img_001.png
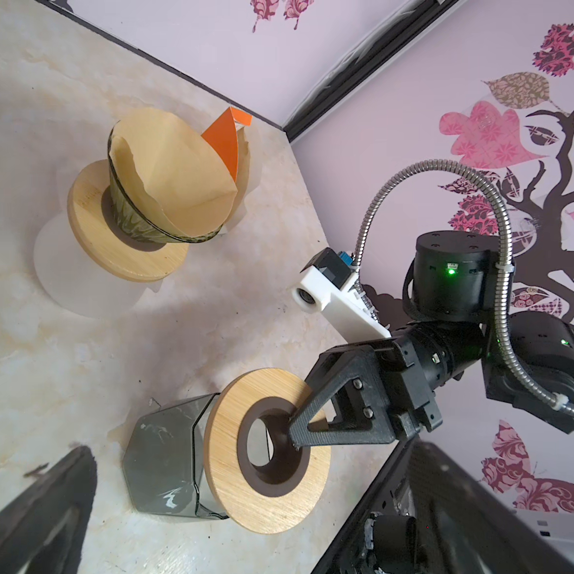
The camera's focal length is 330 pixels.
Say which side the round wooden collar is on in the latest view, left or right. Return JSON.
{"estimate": "left"}
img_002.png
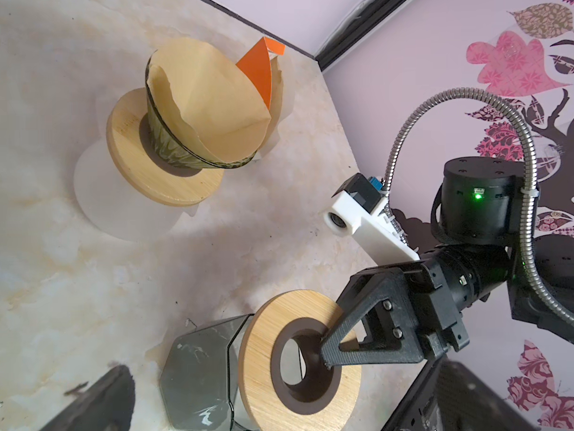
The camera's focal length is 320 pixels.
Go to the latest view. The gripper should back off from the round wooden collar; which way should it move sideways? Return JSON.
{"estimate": "right"}
